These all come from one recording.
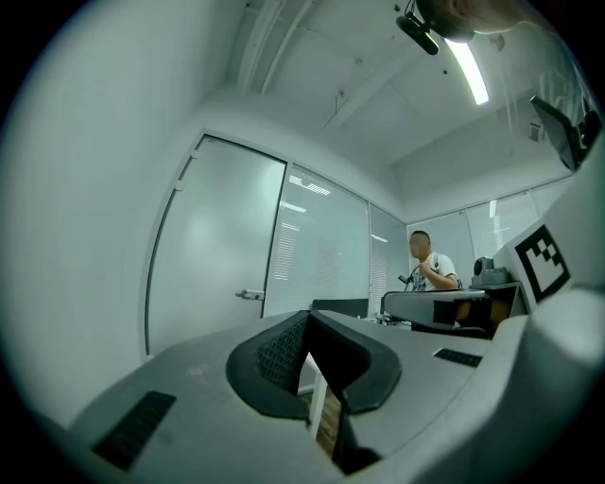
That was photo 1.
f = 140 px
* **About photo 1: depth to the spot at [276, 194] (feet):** 4
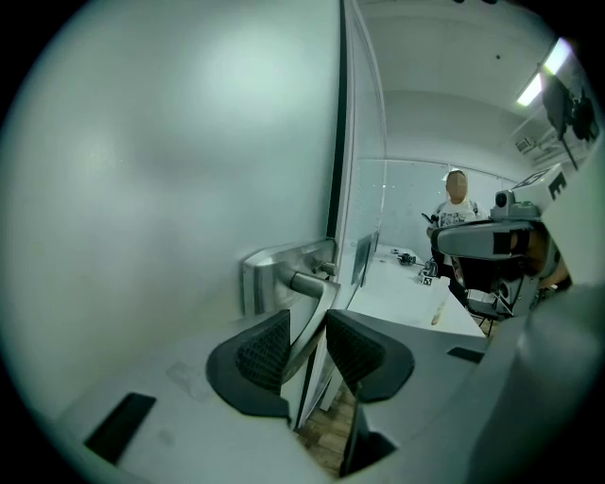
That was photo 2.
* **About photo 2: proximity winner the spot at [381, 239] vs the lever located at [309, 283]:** lever located at [309, 283]
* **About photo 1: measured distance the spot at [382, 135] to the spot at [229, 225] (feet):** 10
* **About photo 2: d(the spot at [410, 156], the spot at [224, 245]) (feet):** 10
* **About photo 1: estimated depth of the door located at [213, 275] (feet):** 3
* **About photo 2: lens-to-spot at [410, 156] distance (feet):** 7
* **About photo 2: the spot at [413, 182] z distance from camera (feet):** 7
